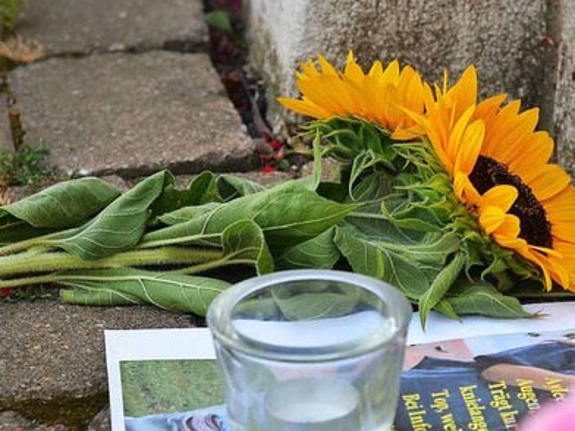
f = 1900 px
<question>Find the distance between the sunflower at <518, 186> and the camera. In centimeters, please. Return JSON.</question>
<answer>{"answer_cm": 86.0}</answer>
<question>What's the distance to the glass votive holder at <310, 373> from the camera position in centimeters? Return JSON.</question>
<answer>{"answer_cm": 68.8}</answer>
<question>I need to know which is nearer the camera, the spot at <226, 233> or the spot at <505, 85>. Return JSON.</question>
<answer>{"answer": "spot at <226, 233>"}</answer>
<question>Guess how far the stone paving slab at <131, 113> is from the lens. In centimeters, please. Return JSON.</question>
<answer>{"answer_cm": 105.7}</answer>
<question>What's nearer the camera in this picture, the spot at <456, 318> or the spot at <121, 46>? Return JSON.</question>
<answer>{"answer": "spot at <456, 318>"}</answer>
<question>What's the as-the-crow-flies distance from the glass votive holder at <310, 373> to the sunflower at <518, 186> in centimeters? Return JSON.</question>
<answer>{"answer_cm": 20.6}</answer>
